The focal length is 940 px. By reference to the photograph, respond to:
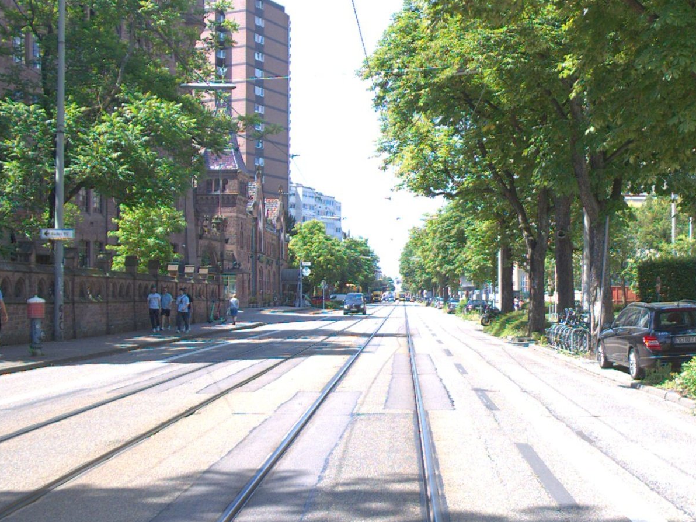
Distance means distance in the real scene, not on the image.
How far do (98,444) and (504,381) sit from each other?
28.0 feet

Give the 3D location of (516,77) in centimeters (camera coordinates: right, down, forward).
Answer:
(445, -461, 2474)

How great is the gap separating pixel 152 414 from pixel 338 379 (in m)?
5.60

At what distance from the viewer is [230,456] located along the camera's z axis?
352 inches

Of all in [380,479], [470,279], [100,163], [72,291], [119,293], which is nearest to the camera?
[380,479]

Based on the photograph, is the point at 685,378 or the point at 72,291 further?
the point at 72,291

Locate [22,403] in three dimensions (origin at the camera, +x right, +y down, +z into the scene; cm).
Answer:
(-470, 197, 1405)

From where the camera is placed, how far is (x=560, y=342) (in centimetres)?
2621

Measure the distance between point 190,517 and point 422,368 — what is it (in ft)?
45.0

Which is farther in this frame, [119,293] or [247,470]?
[119,293]

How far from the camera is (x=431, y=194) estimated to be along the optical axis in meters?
44.2

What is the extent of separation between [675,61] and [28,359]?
16376 millimetres

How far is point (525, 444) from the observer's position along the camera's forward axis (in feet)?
31.9

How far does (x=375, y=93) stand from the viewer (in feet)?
104

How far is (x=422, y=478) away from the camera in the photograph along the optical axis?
7.83 metres

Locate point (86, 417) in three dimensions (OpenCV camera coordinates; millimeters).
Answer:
(-3283, 1878, 12131)

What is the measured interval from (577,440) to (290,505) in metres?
4.32

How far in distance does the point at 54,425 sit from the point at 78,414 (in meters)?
1.30

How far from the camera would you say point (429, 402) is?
44.2ft

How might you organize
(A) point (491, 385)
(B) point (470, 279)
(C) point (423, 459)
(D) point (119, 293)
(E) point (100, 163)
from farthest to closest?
1. (B) point (470, 279)
2. (D) point (119, 293)
3. (E) point (100, 163)
4. (A) point (491, 385)
5. (C) point (423, 459)

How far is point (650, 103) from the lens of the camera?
15330 mm

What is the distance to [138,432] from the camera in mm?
10811

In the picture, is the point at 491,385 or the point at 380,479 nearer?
the point at 380,479
